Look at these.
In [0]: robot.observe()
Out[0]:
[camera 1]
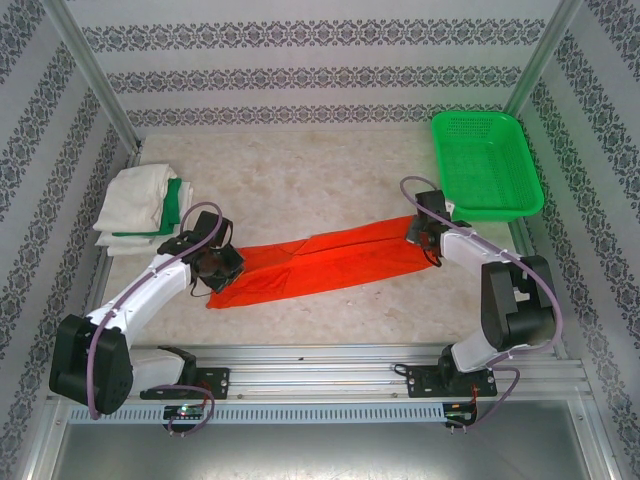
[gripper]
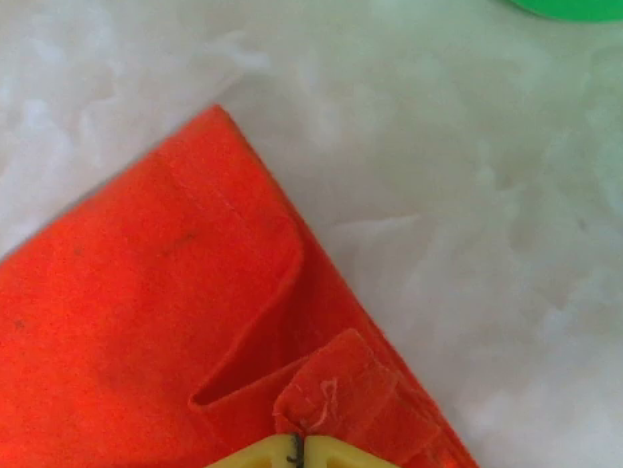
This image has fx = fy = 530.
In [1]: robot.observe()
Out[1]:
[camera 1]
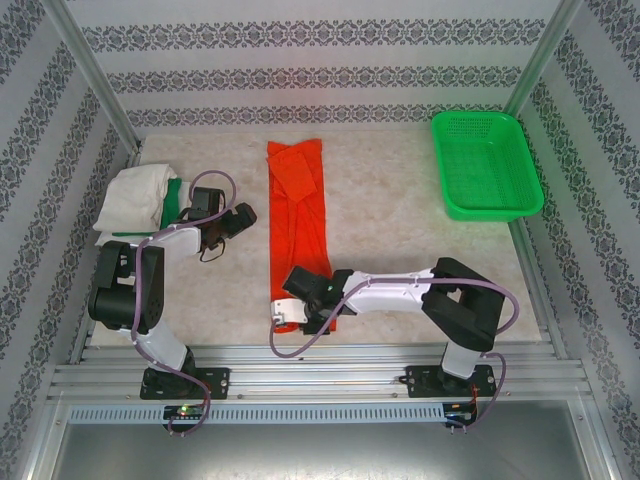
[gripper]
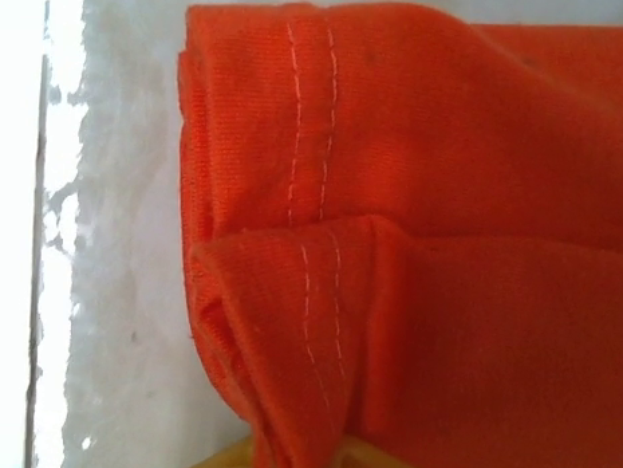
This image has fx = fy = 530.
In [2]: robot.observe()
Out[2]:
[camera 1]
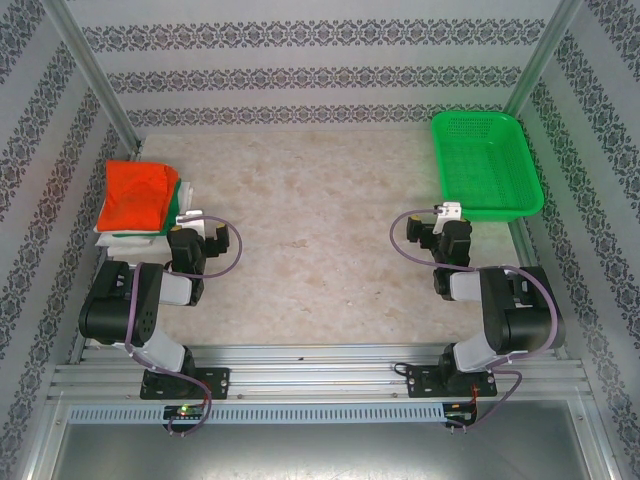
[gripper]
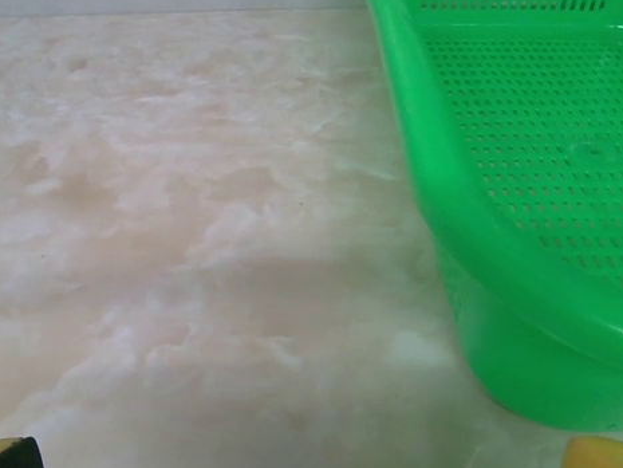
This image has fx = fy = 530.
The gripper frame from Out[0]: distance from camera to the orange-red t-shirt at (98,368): 13.8 cm
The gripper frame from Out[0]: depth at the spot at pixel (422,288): 13.8 cm
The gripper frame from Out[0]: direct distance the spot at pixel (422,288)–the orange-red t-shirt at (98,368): 8.9 cm
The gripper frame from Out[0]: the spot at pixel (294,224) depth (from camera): 14.1 cm
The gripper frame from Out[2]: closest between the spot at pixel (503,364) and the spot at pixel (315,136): the spot at pixel (503,364)
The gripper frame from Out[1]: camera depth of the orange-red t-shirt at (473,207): 9.2 cm
